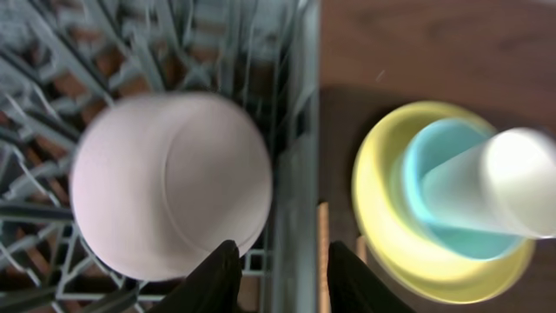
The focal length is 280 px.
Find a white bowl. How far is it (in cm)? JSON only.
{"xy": [169, 182], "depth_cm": 13.0}
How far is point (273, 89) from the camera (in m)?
0.27
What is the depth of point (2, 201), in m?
0.20
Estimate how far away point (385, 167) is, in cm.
27.7
